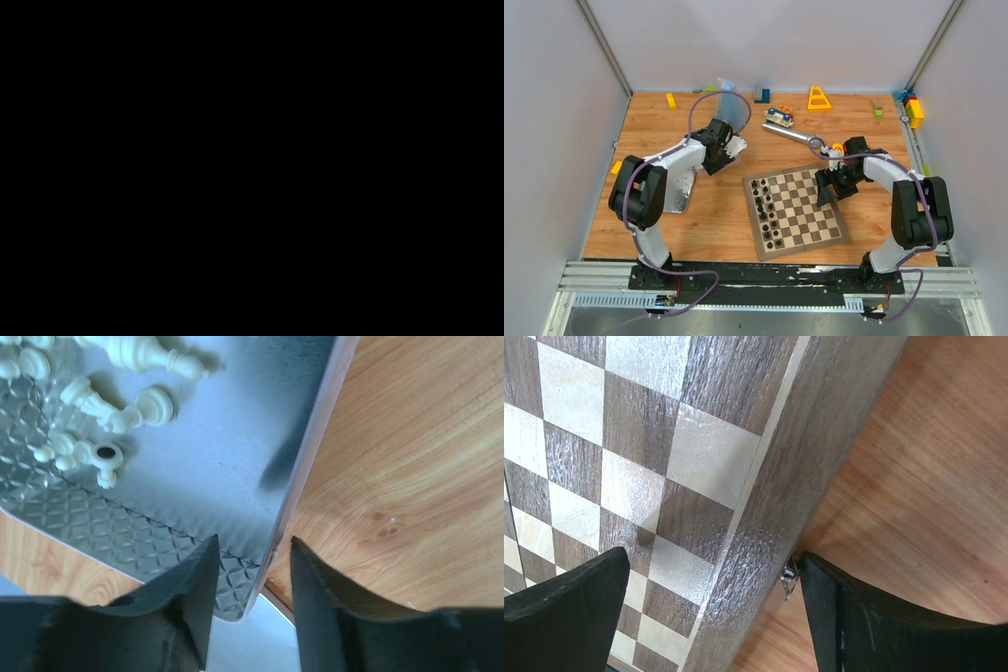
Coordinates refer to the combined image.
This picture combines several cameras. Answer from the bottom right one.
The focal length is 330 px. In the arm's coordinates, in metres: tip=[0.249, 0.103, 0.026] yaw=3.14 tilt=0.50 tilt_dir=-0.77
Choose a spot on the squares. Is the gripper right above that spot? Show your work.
Squares: at (597, 473)
Going straight down, the gripper lands at: (713, 556)
Error right in the picture ≈ -0.053 m
Error up in the picture ≈ 0.036 m
Picture right, in the arm's axes = (cos(yaw), sin(yaw)) = (cos(3.14), sin(3.14)) = (-1.000, 0.002)
Picture up, in the arm's axes = (-sin(yaw), cos(yaw)) = (-0.002, -1.000)
Move = error right * picture right + error up * picture up = -0.053 * (-1.000, 0.002) + 0.036 * (-0.002, -1.000) = (0.053, -0.036) m
New position = tip + move = (0.249, 0.103) + (0.053, -0.036) = (0.302, 0.067) m
Length of the move = sqrt(0.053^2 + (-0.036)^2) = 0.064 m
Lined up (within 0.02 m)? 0.064 >= 0.02, so no
